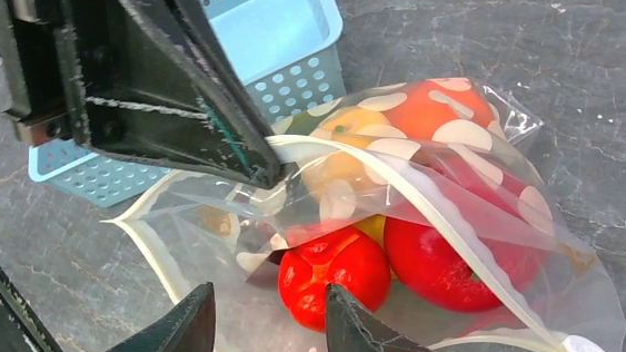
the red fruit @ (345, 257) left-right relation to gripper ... Right.
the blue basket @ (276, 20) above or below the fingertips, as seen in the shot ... Above.
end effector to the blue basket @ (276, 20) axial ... 38 centimetres.
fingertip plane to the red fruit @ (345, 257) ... 6 centimetres.
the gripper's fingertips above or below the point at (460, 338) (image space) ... Above.
